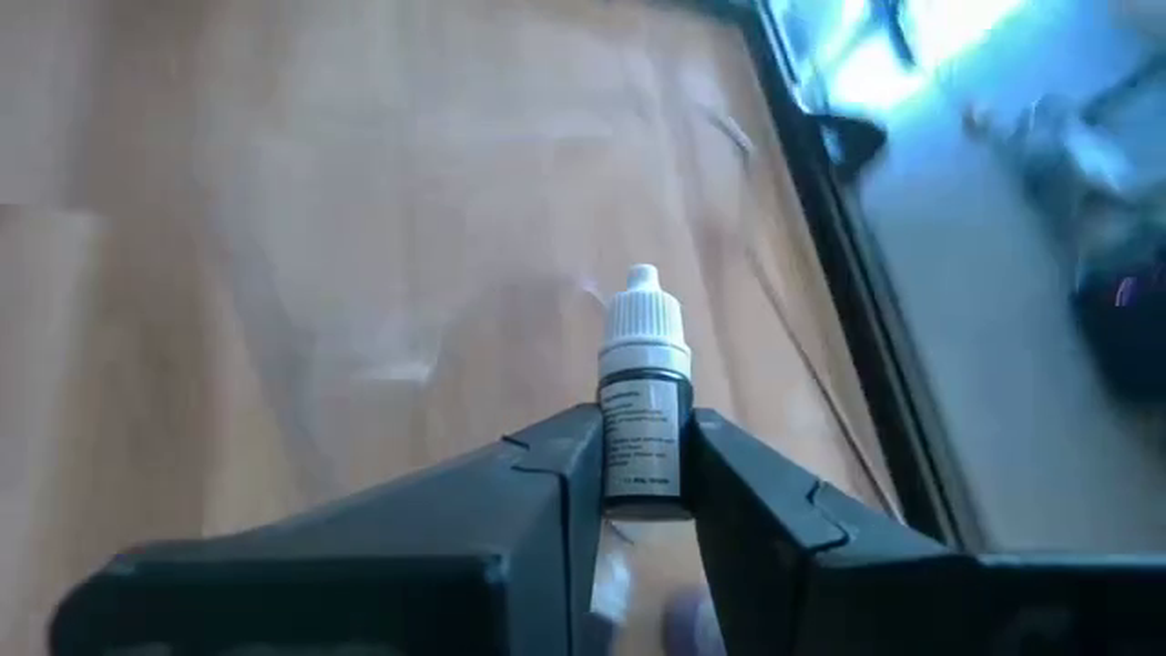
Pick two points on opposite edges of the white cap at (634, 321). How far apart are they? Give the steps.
Physical size ≈ 1.4 cm
Opposite edges: (605, 321), (682, 321)
Apparent size = 682 − 605 = 77 px
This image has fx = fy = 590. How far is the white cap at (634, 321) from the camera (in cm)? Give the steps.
Distance = focal length × physical size / apparent size = 590 × 1.4 / 77 = 10.7 cm
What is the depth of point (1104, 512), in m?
1.805
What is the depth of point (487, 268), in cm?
26.0
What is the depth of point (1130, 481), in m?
1.926
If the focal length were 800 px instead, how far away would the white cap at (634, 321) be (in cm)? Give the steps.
Distance = focal length × physical size / apparent size = 800 × 1.4 / 77 = 14.5 cm
